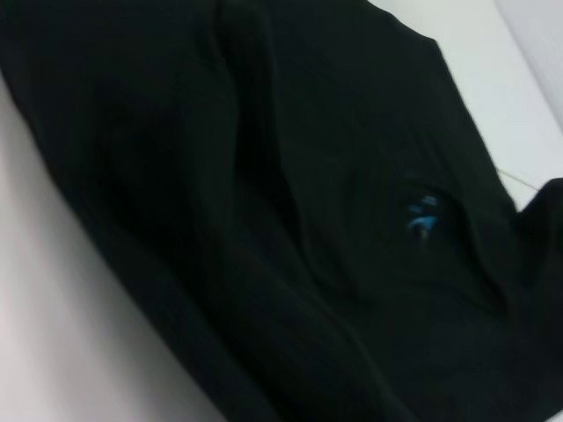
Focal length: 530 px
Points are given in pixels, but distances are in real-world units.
The segment joining the spot at (320, 228) and the spot at (47, 229) has a length of 15.3 cm.
The segment joining the spot at (354, 90) and the spot at (33, 205) has a length of 29.5 cm.
The segment joining the spot at (366, 214) and the spot at (405, 138) has a length of 11.9 cm.
Seen from the camera, the spot at (405, 138) lies at a depth of 44.9 cm.
